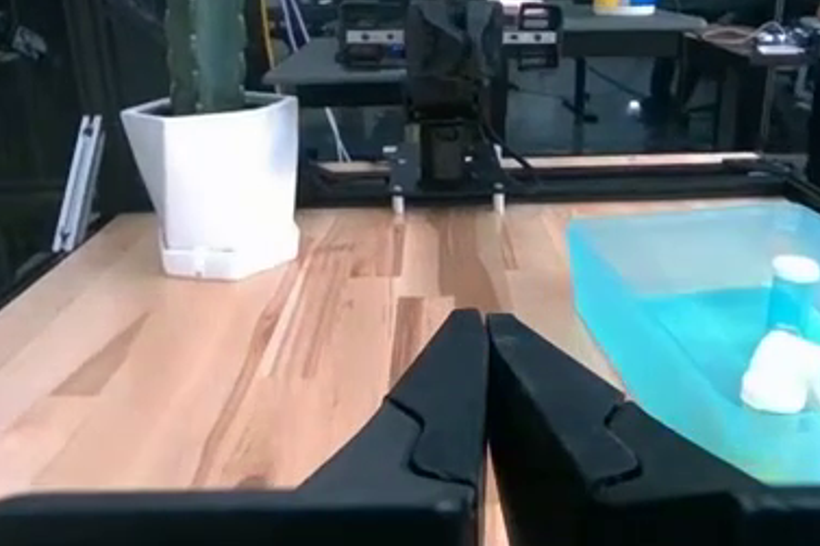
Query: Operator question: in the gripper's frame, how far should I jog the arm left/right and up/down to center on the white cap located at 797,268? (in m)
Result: right by 0.229m and down by 0.135m
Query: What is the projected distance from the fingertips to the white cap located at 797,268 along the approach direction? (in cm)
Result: 31.9cm
